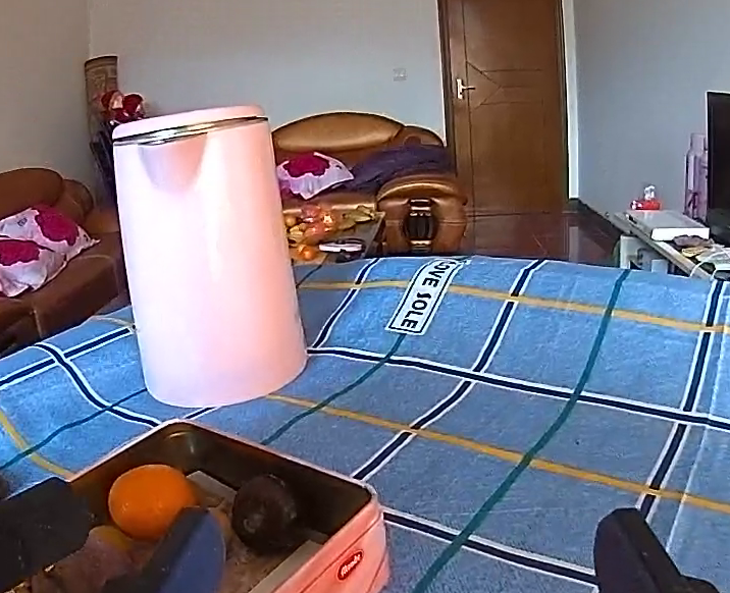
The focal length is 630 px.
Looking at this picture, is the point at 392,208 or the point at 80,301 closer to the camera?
the point at 80,301

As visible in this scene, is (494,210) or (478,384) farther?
(494,210)

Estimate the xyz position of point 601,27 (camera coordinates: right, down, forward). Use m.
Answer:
(1.428, -1.709, 3.453)

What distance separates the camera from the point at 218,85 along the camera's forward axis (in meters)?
4.217

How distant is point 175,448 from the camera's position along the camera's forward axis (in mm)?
344

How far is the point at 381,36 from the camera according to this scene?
4.108 m

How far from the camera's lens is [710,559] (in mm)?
244

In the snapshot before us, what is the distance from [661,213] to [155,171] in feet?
7.189

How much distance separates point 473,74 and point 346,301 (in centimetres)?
403.1

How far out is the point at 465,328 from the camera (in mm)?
483

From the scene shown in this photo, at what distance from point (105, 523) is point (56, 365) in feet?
0.764

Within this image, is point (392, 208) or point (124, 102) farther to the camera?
point (124, 102)

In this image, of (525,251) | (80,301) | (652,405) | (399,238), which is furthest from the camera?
(525,251)

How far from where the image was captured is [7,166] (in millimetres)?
3263

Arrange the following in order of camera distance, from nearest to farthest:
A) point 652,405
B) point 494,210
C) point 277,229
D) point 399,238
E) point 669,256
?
point 652,405 → point 277,229 → point 669,256 → point 399,238 → point 494,210

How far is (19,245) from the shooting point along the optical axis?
2480mm

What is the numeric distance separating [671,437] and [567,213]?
4.315 metres

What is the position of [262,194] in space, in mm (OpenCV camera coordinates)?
(-75, -75, 451)

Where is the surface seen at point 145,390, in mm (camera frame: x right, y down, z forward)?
(-182, 75, 493)

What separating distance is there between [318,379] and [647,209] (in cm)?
217.1

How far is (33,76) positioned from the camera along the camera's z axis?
348.6cm

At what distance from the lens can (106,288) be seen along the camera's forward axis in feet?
8.470

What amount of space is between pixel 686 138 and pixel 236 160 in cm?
258.9
